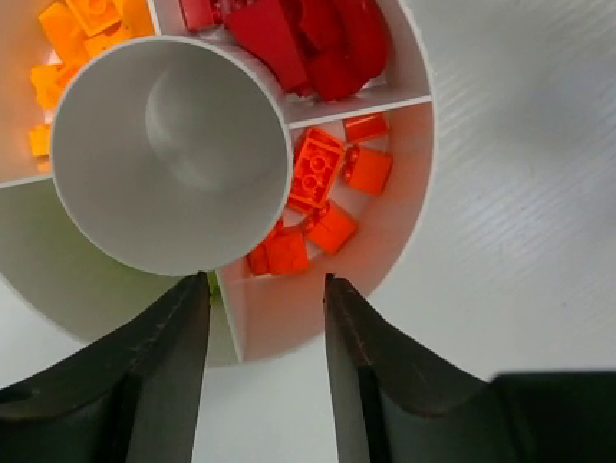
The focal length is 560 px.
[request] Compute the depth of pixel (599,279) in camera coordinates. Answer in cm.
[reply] Around 28.3 cm
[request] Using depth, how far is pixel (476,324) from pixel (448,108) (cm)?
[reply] Around 11.0 cm
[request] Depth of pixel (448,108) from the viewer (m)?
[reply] Around 0.255 m
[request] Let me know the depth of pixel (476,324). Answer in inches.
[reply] Around 11.3 in
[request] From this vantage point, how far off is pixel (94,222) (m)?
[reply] Around 0.150 m
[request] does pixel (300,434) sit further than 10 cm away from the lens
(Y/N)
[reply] Y
